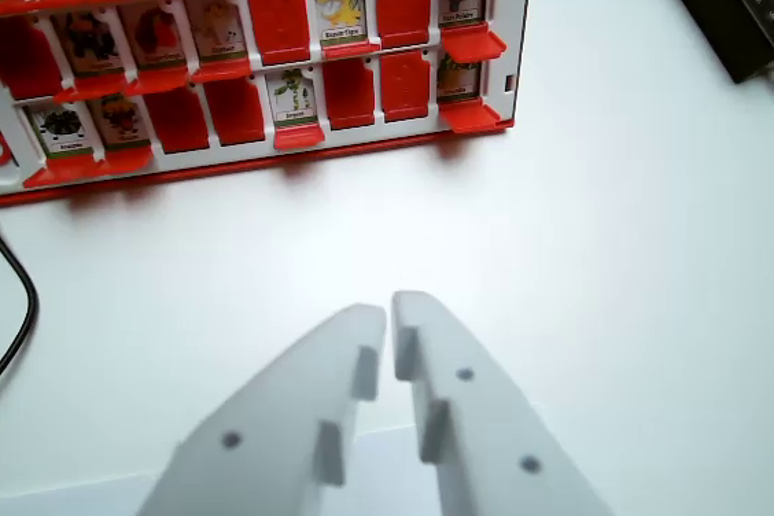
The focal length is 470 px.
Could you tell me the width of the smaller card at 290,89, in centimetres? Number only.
2.4
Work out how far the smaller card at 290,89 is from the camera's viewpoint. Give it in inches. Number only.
10.3
